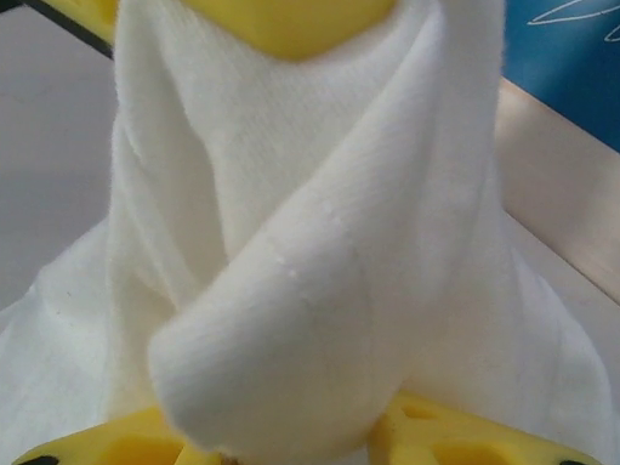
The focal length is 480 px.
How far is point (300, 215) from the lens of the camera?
5.2 cm

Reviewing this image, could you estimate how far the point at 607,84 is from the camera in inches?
19.25

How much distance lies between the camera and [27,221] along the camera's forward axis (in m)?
0.34

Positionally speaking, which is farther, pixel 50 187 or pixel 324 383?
pixel 50 187

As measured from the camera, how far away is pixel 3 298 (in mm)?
290

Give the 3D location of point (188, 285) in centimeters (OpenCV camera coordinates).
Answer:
(-1.6, 0.7, 6.3)

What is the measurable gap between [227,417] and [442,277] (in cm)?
3.3

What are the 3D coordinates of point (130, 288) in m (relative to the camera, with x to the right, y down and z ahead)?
(-0.026, 0.008, 0.067)

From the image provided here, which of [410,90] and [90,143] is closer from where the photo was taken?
[410,90]

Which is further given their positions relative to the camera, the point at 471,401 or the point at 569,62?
the point at 569,62

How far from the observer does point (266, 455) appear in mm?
64

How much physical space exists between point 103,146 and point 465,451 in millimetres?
430

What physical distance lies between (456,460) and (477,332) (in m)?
0.02

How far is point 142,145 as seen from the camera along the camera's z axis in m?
0.06

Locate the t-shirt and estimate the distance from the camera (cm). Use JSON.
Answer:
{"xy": [302, 288], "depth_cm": 5.1}

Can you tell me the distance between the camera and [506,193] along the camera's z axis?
591mm

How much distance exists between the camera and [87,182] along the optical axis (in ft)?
1.27

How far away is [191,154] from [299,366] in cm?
2.8
